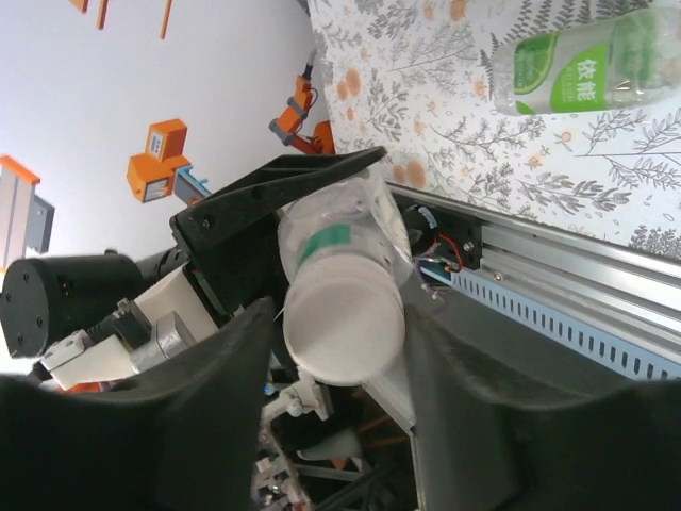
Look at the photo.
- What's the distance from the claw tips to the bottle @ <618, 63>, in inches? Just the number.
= 10
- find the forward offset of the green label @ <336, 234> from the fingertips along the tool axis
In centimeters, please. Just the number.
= 3
